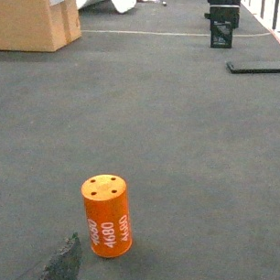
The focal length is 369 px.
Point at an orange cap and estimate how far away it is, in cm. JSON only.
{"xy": [106, 214], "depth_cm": 36.3}
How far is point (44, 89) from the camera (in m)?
0.87
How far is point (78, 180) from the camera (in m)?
0.53
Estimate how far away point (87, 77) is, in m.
0.95
